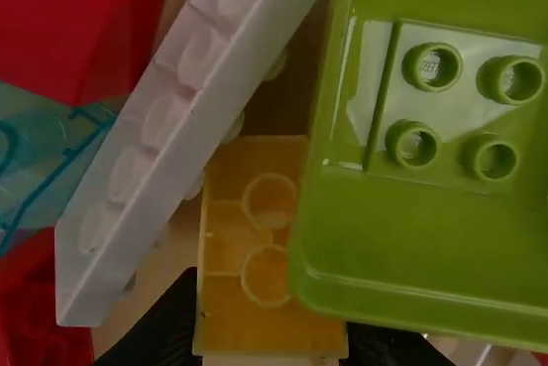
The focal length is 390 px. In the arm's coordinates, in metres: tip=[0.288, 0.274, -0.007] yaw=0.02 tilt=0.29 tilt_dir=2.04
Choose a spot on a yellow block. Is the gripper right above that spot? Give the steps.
Yellow block: pixel (252, 331)
Going straight down, the gripper lands at: (271, 287)
Gap right in the picture ≈ -0.002 m
Gap up in the picture ≈ -0.001 m
Picture right, in the arm's axes = (cos(yaw), sin(yaw)) = (cos(0.02), sin(0.02)) = (1.000, 0.020)
Picture up, in the arm's axes = (-sin(yaw), cos(yaw)) = (-0.020, 1.000)
Move = gap right * picture right + gap up * picture up = -0.002 * (1.000, 0.020) + (-0.001) * (-0.020, 1.000) = (-0.002, -0.001) m
Goal = tip + move = (0.288, 0.274) + (-0.002, -0.001) = (0.286, 0.273) m
Distance to move = sqrt((-0.002)^2 + (-0.001)^2) = 0.002 m
Lined up (within 0.02 m)? 0.002 < 0.02, so yes
